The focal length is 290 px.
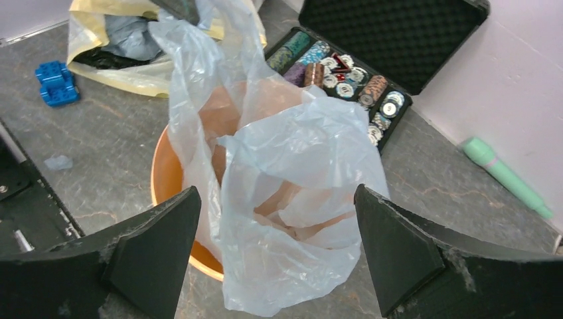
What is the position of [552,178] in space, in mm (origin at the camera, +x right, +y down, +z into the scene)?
(563, 37, 588)

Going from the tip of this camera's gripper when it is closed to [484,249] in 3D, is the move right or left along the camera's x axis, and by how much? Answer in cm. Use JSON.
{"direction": "right", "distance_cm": 5.3}

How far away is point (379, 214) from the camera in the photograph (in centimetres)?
11.6

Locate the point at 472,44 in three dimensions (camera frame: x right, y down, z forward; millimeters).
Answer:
(374, -225, 554)

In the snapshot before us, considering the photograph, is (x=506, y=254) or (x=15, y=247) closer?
(x=506, y=254)

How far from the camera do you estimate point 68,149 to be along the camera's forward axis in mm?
527

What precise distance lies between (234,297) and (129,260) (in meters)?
0.142

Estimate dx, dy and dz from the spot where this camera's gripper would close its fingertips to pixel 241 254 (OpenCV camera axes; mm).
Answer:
(-25, 49, 52)

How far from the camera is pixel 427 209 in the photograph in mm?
594

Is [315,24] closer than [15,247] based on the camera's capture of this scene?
No

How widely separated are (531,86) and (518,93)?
2.2cm

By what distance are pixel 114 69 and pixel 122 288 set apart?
63.5 centimetres

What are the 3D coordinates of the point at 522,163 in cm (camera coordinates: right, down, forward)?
(52.3, 0.6, 61.2)

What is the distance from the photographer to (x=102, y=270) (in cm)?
6.8

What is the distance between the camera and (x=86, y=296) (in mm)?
63

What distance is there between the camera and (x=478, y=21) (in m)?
0.494

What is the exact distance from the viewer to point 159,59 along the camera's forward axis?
62.4cm

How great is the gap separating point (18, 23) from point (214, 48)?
0.689 m

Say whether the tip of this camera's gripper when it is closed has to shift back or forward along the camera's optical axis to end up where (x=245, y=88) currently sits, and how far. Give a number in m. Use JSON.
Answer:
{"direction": "forward", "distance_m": 0.162}

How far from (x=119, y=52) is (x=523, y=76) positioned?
2.569 feet

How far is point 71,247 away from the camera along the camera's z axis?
0.075 m

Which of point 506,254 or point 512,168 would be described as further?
point 512,168

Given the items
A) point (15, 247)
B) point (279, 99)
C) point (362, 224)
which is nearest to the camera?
point (362, 224)

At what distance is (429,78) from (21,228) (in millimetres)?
799

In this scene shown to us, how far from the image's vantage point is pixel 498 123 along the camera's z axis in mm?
603

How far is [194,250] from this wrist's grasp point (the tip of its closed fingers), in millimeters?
160

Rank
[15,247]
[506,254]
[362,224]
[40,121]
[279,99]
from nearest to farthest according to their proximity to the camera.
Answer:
[506,254] < [362,224] < [279,99] < [15,247] < [40,121]
